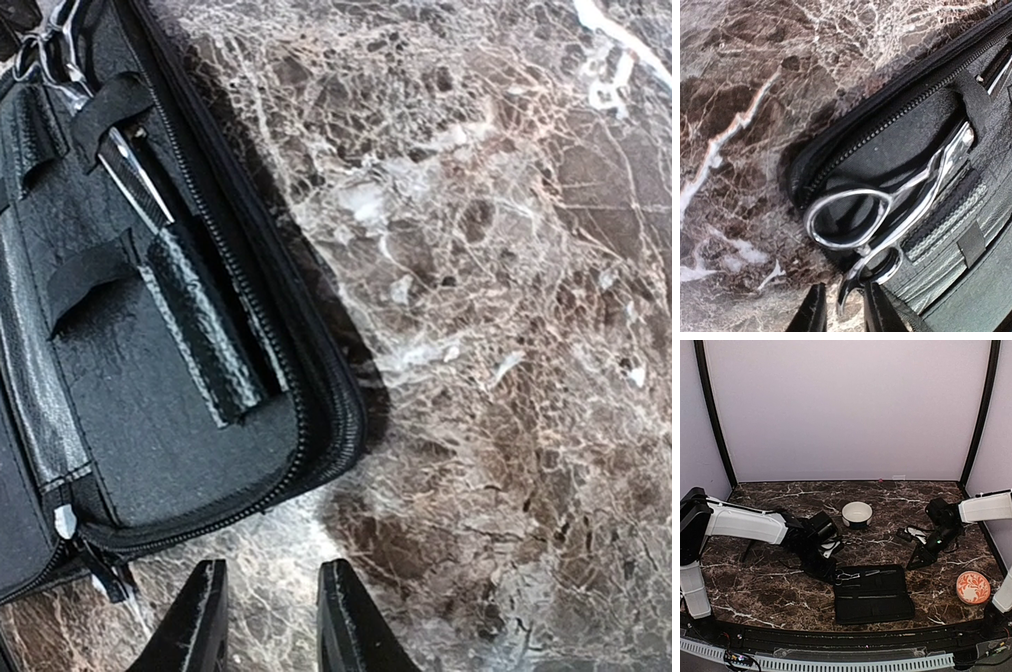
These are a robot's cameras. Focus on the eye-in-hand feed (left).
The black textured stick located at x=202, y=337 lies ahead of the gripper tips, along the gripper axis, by 5 cm.
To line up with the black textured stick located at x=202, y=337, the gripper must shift left.
